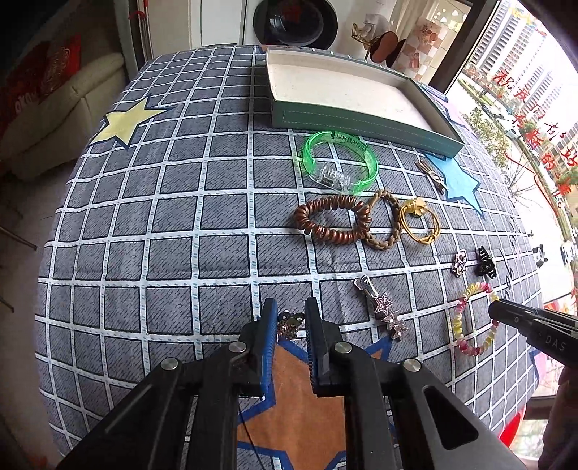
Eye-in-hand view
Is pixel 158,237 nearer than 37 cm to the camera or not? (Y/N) Y.
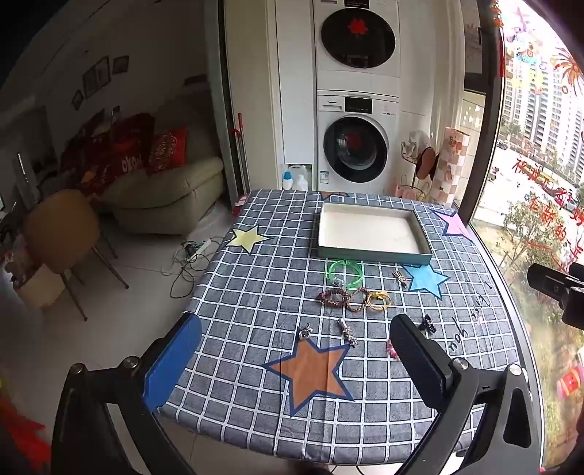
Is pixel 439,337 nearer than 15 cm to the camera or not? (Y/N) N.
